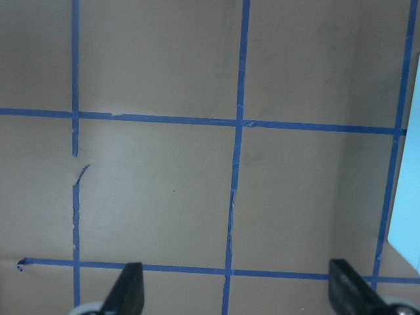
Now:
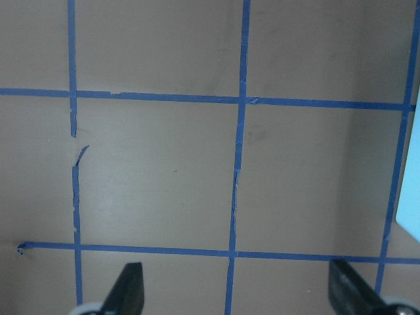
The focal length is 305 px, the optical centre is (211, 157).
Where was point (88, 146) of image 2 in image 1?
[88, 166]
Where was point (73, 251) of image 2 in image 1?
[72, 267]
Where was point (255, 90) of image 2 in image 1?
[252, 113]
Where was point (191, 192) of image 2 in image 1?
[189, 211]
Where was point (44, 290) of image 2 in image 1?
[42, 306]
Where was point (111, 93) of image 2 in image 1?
[112, 115]
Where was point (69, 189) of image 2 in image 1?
[69, 207]
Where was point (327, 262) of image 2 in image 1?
[322, 280]
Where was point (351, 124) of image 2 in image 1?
[344, 147]
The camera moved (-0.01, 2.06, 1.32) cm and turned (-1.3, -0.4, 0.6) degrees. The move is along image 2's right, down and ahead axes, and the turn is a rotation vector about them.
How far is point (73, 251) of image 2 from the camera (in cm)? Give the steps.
Same point in image 1: (72, 267)
Lens distortion: small
With the camera's turn undone = (72, 267) rotated by (1.3, 0.4, -0.6) degrees = (77, 260)
Disparity in y = 260 - 251 = 9 px, too small to triangulate
Depth by eye: about 48.9 cm
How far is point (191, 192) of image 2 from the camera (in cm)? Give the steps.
Same point in image 1: (189, 211)
Lens distortion: small
With the camera's turn undone = (189, 211) rotated by (1.3, 0.4, -0.6) degrees = (192, 204)
Disparity in y = 204 - 192 = 12 px
Pixels from centre = 204 - 157 = 47 px
Depth = (focal length * move down - pixels from centre * move ahead) / disparity = (305 * 2.06 - 47 * 1.32) / 12 = (628.3 - 62.04) / 12 = 566.26 / 12 = 47.2 cm
